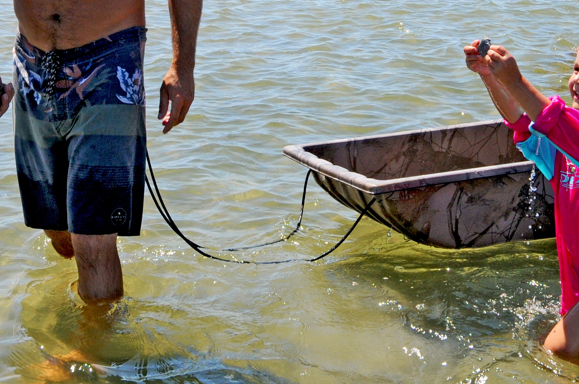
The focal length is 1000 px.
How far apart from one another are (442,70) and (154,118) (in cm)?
292

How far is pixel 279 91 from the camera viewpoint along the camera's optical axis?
8982 mm

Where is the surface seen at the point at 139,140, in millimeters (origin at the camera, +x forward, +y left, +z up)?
(3988, 597, 210)

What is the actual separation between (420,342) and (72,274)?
183 centimetres

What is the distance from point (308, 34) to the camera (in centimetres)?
1184

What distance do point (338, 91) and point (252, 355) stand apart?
15.8 ft

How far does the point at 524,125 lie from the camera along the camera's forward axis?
12.0 feet

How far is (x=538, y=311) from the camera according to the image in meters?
4.71

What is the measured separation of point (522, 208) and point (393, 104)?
347cm

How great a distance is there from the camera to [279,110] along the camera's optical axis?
8353 millimetres

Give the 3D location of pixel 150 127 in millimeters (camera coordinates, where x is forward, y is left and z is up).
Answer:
(8097, 1122, 524)

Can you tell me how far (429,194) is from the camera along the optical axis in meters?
4.78

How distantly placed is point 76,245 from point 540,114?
1948 millimetres

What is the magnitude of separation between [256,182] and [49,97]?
287 centimetres

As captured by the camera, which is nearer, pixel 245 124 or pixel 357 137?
pixel 357 137

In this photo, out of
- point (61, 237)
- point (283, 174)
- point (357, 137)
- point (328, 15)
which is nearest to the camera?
point (61, 237)

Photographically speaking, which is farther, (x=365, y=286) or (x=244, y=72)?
(x=244, y=72)

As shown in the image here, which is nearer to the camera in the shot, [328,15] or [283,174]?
[283,174]

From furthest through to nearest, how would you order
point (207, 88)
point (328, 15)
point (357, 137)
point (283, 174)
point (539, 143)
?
point (328, 15), point (207, 88), point (283, 174), point (357, 137), point (539, 143)

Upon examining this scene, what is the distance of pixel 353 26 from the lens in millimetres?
12353

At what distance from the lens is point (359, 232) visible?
18.8 ft

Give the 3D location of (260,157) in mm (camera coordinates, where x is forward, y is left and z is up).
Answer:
(7175, 207, 252)

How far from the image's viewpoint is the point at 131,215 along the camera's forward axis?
3999 millimetres
